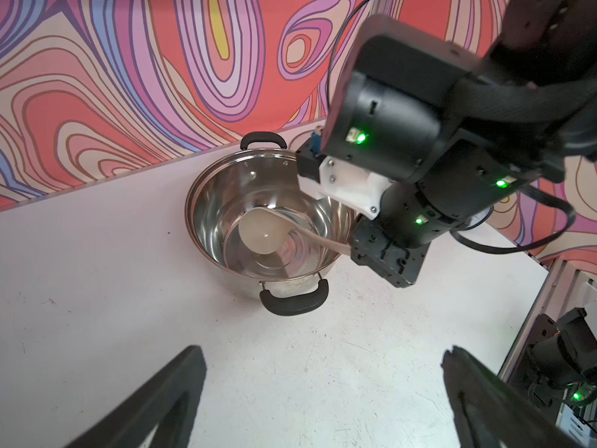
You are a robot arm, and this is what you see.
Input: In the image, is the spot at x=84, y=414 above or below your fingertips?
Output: below
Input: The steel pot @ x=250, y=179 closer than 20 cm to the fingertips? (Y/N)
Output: N
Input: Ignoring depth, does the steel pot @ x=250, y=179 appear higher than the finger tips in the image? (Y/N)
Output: Y
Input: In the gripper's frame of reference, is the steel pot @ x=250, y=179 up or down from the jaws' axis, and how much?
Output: 6.1 cm down
